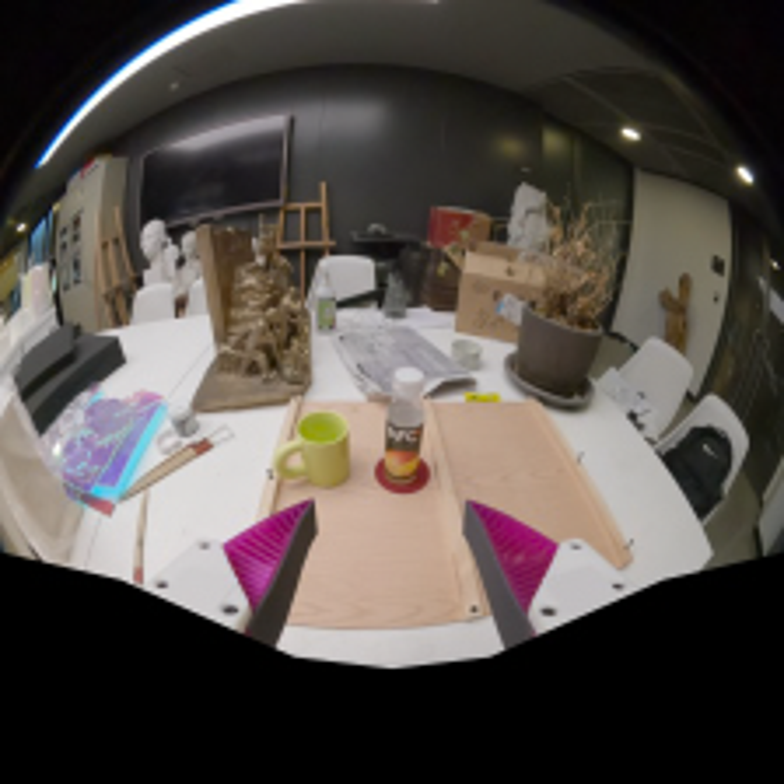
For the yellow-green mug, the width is 3.8 inches.
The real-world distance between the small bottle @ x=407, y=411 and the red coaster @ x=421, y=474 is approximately 5.9 inches.
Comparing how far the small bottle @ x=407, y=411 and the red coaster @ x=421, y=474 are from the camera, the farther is the red coaster.
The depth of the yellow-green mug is 16.9 inches.
